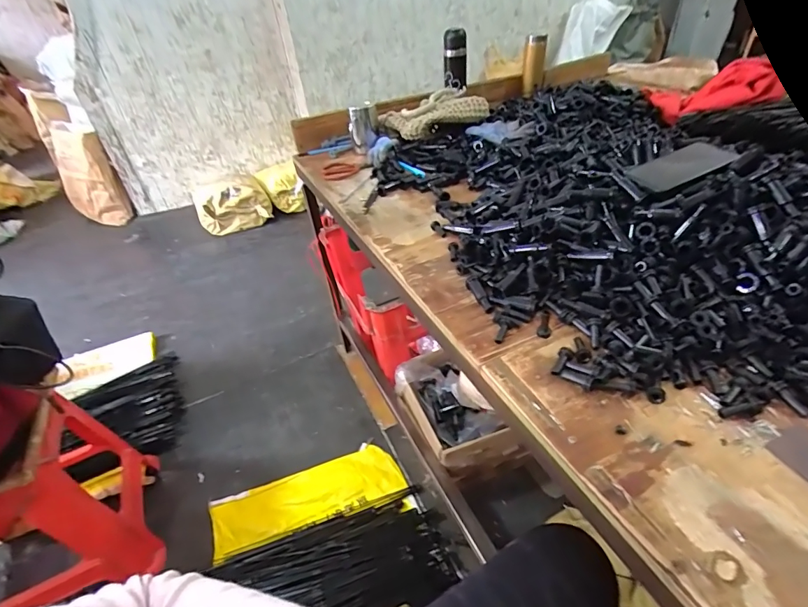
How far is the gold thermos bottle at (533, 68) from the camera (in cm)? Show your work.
Opposite edges: (536, 34), (530, 95)
Physical size across the line of sight ~ 19.0 cm
Apparent size = sqrt((536 - 530)**2 + (95 - 34)**2) = 61 px
Focal length ~ 420 px
Distance = focal length * physical size / apparent size = 420 * 19.0 / 61 = 130.8 cm
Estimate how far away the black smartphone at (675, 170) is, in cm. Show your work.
Opposite edges: (640, 186), (731, 151)
Physical size across the line of sight ~ 15.0 cm
Apparent size = sqrt((731 - 640)**2 + (186 - 151)**2) = 97 px
Distance = focal length * physical size / apparent size = 420 * 15.0 / 97 = 64.9 cm
